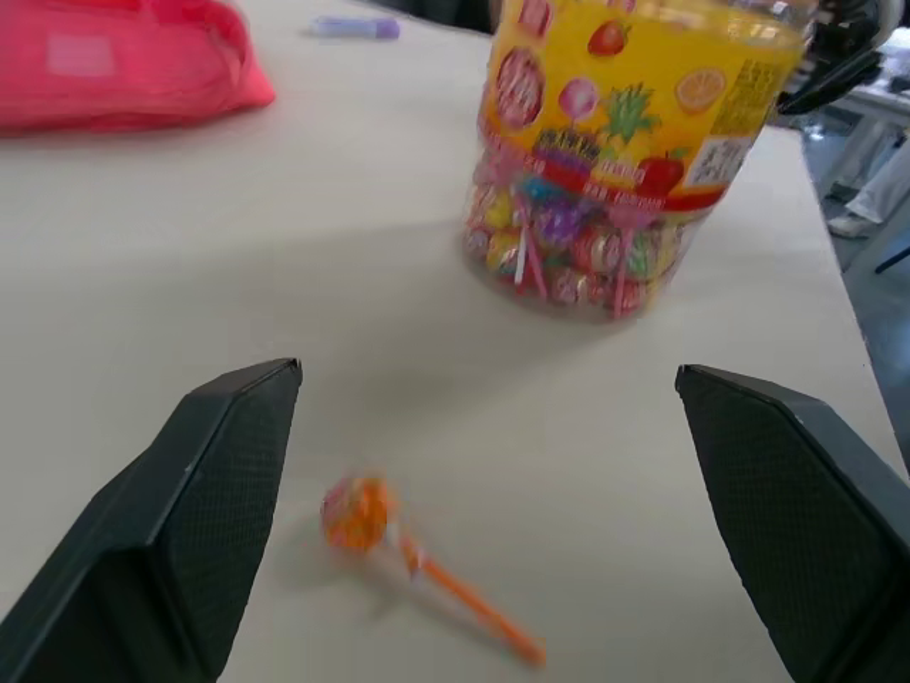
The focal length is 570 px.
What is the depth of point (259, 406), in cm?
8.1
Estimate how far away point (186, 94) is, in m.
0.378
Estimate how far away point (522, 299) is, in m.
0.312
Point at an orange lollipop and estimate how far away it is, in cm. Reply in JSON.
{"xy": [356, 515], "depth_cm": 17.2}
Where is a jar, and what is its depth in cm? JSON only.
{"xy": [626, 171], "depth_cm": 21.6}
